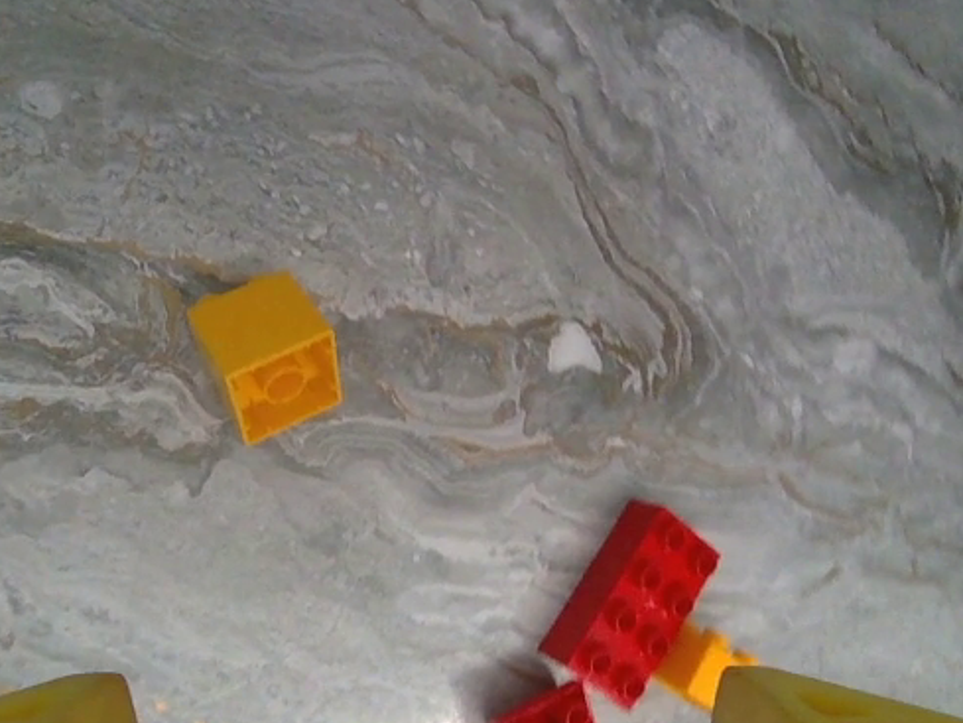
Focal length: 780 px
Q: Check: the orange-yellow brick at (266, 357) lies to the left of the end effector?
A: yes
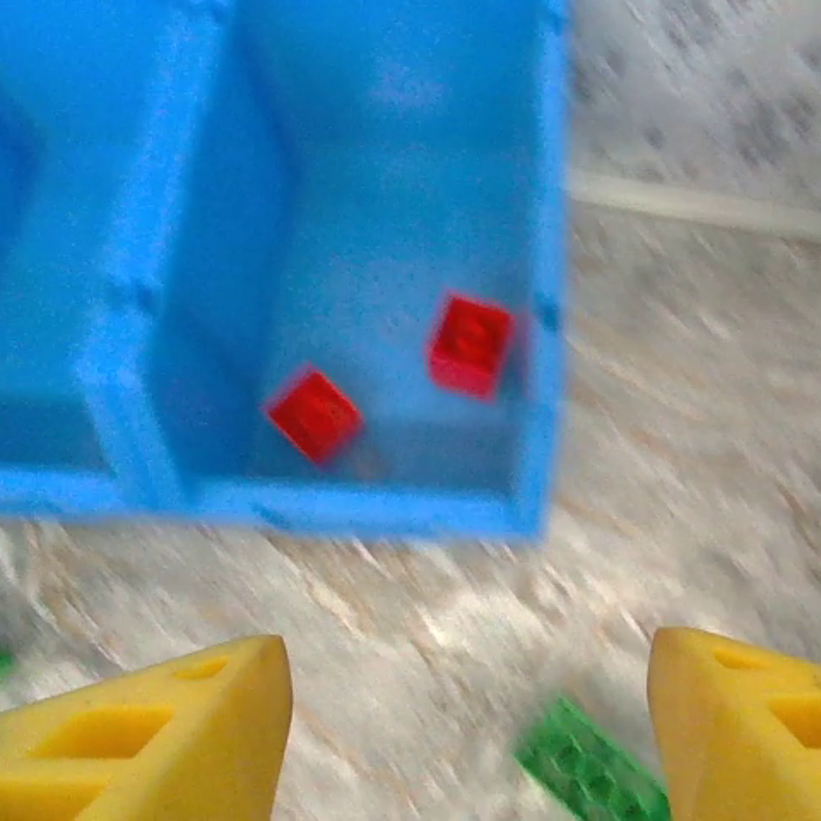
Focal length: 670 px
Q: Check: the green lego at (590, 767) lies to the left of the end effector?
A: no
